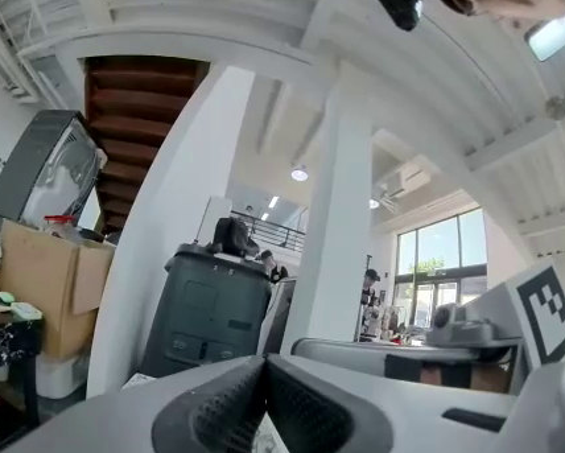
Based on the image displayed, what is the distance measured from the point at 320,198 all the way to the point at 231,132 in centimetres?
194.5

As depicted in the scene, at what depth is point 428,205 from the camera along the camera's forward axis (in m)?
5.13

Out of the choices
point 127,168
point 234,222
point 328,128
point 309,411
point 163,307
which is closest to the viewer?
point 309,411

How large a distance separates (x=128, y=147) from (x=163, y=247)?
4.810 feet

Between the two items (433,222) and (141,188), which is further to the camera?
(433,222)

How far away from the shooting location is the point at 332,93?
4.213ft

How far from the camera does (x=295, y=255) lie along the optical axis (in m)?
6.09

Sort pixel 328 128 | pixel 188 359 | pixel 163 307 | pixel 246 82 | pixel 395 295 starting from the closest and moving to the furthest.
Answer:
pixel 188 359
pixel 163 307
pixel 328 128
pixel 246 82
pixel 395 295

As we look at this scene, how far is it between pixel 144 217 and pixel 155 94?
4.828 feet

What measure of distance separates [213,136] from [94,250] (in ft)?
4.25

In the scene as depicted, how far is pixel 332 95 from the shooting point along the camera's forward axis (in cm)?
127.0

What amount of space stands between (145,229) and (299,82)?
4.576 feet

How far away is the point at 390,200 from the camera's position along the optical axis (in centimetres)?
614.0

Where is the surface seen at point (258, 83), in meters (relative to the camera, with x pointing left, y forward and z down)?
(0.482, 4.120, -3.249)

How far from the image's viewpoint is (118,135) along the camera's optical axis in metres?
1.61

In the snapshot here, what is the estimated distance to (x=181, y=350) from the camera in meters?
0.71

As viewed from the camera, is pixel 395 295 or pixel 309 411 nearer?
pixel 309 411

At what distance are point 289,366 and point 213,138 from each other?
1.79m

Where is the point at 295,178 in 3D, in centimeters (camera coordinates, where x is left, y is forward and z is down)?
(-38.6, 611.7, -145.5)

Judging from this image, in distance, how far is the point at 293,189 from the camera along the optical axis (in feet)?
20.32

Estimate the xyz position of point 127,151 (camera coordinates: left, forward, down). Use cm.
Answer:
(156.8, 169.9, -84.7)

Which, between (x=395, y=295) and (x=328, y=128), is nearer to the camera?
(x=328, y=128)

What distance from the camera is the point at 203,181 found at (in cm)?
172.7
